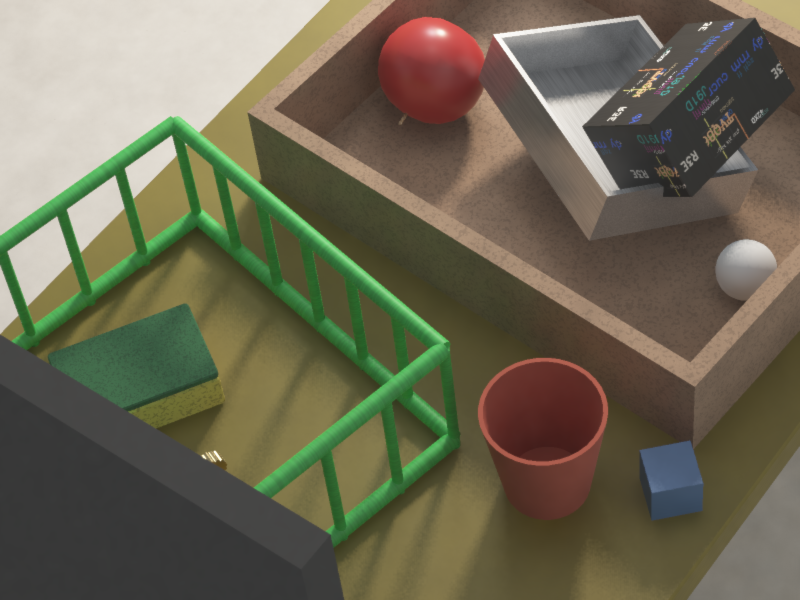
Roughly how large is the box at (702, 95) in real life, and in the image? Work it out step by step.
Physical size: about 14.6 cm
Endpoints: (616, 182), (764, 34)
Size in the image = sqrt((764 - 616)^2 + (182 - 34)^2) = 209 px
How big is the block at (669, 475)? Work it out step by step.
Physical size: about 4.7 cm
Endpoints: (664, 445), (677, 515)
Size in the image = sqrt((677 - 664)^2 + (515 - 445)^2) = 71 px
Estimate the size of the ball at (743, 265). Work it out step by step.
Physical size: about 4.2 cm
Endpoints: (721, 288), (764, 245)
Size in the image = sqrt((764 - 721)^2 + (288 - 245)^2) = 61 px
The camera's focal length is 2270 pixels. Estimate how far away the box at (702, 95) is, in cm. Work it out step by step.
Distance from the camera = focal length * physical size / size in the image = 2270 * 14.6 / 209 = 158.6 cm
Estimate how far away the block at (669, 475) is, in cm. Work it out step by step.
Distance from the camera = focal length * physical size / size in the image = 2270 * 4.7 / 71 = 150.3 cm
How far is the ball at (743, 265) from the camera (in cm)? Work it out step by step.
Distance from the camera = focal length * physical size / size in the image = 2270 * 4.2 / 61 = 156.3 cm
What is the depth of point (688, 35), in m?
1.62
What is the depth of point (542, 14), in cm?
177.9
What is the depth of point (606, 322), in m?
1.51
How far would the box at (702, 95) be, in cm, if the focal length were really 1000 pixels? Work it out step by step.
Distance from the camera = focal length * physical size / size in the image = 1000 * 14.6 / 209 = 69.9 cm
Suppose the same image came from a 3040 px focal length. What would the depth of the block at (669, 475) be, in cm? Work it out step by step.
Distance from the camera = focal length * physical size / size in the image = 3040 * 4.7 / 71 = 201.2 cm
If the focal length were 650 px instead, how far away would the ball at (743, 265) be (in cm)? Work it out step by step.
Distance from the camera = focal length * physical size / size in the image = 650 * 4.2 / 61 = 44.8 cm
